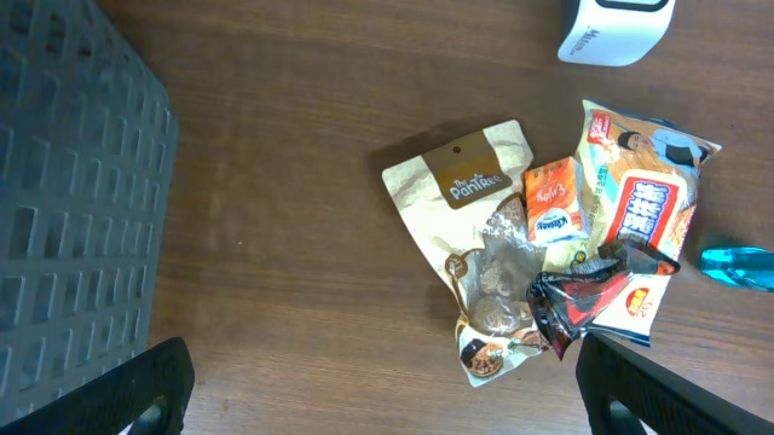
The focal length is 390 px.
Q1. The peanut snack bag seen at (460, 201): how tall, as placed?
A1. 4.1 centimeters.

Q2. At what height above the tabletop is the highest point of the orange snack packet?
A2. 6.7 centimeters.

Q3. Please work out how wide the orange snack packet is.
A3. 4.5 centimeters.

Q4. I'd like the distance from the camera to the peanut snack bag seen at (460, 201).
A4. 36.5 centimeters.

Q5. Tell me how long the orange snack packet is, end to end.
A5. 7.3 centimeters.

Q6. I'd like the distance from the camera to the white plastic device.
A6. 37.6 centimeters.

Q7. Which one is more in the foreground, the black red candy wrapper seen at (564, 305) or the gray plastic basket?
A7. The gray plastic basket.

